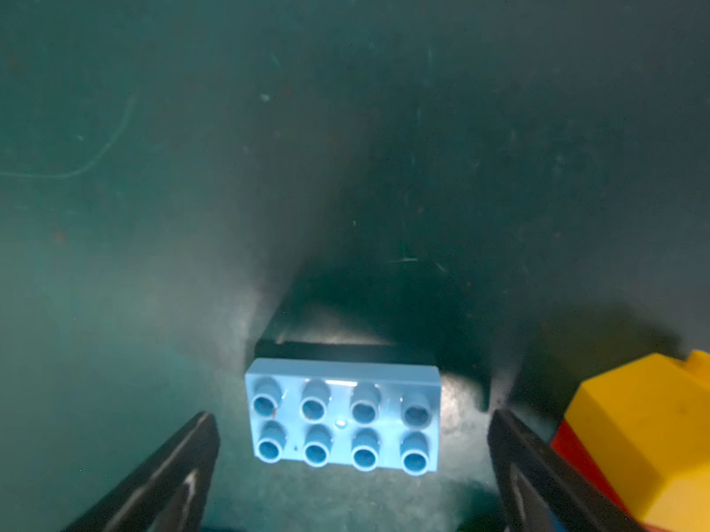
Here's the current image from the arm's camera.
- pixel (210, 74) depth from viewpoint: 8.8 centimetres.
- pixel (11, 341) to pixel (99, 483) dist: 7.1 centimetres.
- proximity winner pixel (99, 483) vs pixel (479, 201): Pixel (479, 201).
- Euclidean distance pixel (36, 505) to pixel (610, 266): 26.6 centimetres.
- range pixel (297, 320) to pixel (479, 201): 7.0 centimetres.
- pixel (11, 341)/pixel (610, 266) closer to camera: Pixel (610, 266).
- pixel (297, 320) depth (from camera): 10.6 centimetres.
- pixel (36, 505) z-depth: 14.6 centimetres.
